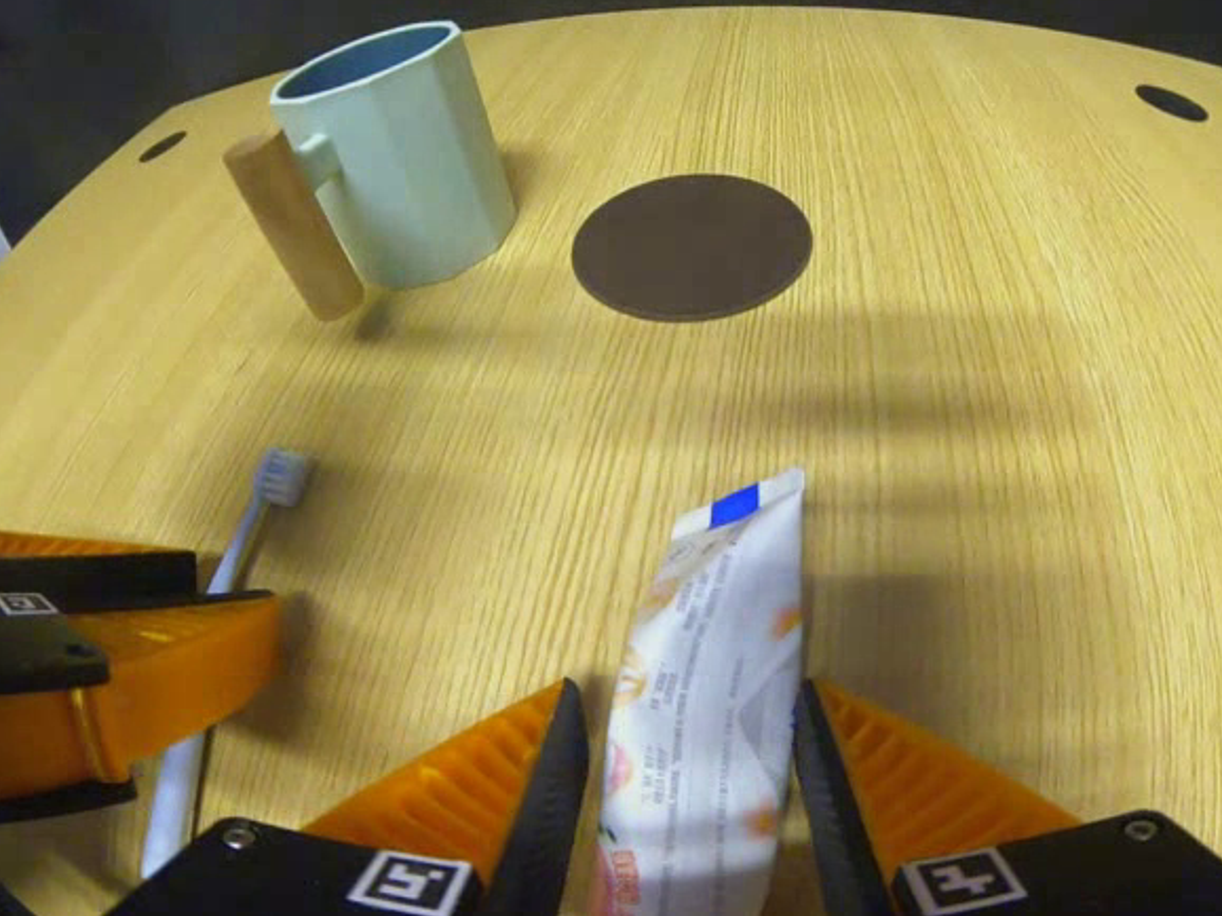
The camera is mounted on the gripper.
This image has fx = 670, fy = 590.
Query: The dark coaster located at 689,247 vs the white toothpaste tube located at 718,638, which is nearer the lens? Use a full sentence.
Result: Checking the dark coaster located at 689,247 against the white toothpaste tube located at 718,638, the one with less depth is the white toothpaste tube.
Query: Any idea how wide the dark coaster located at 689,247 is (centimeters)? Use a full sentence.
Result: Side to side, the width of the dark coaster located at 689,247 is about 9.1 centimeters.
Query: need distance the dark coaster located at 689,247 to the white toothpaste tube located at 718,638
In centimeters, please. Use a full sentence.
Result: distance from the dark coaster located at 689,247 to the white toothpaste tube located at 718,638 is roughly 16.6 centimeters
